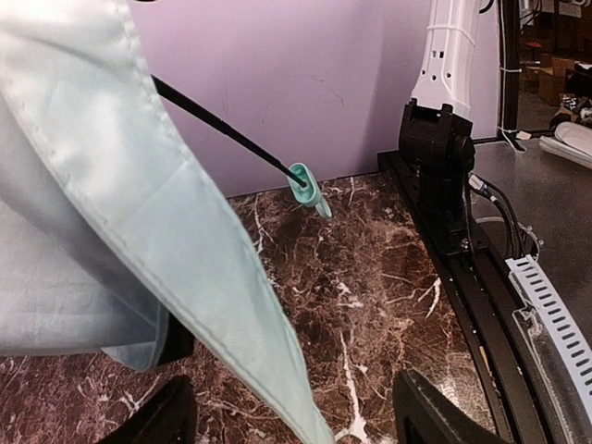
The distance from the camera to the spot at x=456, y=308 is twenty-nine centimetres.
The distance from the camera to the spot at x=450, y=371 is twenty-three centimetres.
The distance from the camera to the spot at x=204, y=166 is sixty-two centimetres.
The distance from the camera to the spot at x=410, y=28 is forty-six centimetres.
